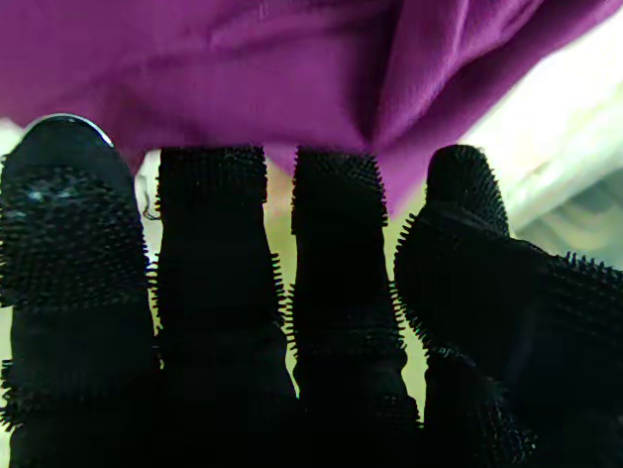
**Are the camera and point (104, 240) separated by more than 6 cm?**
yes

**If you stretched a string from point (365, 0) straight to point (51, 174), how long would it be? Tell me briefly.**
The direct distance between point (365, 0) and point (51, 174) works out to 8.5 cm.

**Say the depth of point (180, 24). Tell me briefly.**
In this image, the depth of point (180, 24) is roughly 11.5 cm.

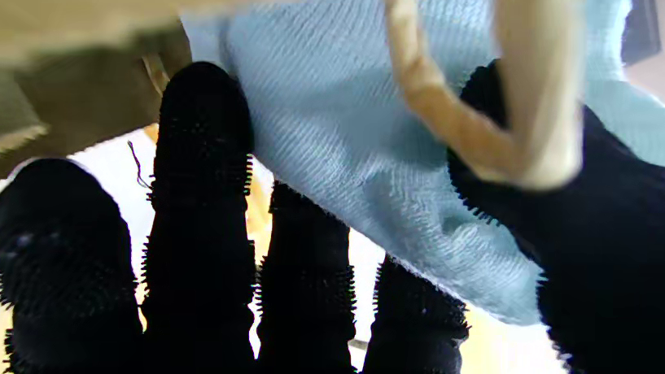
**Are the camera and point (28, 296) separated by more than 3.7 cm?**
yes

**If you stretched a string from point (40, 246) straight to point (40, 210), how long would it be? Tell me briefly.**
The direct distance between point (40, 246) and point (40, 210) works out to 0.7 cm.

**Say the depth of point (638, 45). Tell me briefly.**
In this image, the depth of point (638, 45) is roughly 64.2 cm.

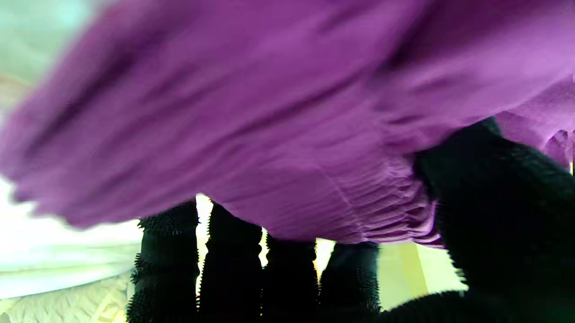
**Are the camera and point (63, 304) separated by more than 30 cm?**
yes

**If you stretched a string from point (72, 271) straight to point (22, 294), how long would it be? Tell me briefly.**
The direct distance between point (72, 271) and point (22, 294) works out to 8.8 cm.

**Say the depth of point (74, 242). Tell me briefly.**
In this image, the depth of point (74, 242) is roughly 28.6 cm.

